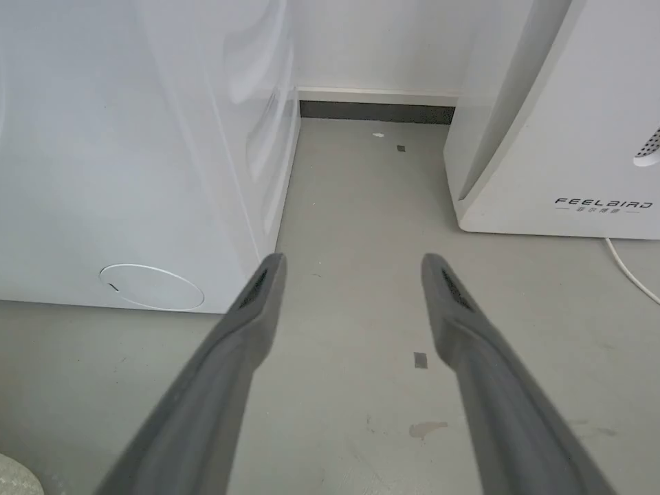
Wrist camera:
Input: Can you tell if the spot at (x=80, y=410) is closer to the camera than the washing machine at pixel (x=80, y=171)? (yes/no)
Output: no
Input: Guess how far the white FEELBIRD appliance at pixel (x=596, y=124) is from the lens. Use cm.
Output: 35.7 cm
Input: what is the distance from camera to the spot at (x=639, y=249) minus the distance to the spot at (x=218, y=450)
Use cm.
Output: 46.8 cm
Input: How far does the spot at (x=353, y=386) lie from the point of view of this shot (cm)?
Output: 42.4 cm
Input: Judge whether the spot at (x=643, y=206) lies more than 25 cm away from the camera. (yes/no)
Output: yes
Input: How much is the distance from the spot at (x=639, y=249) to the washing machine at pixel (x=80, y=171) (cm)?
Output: 76.1 cm
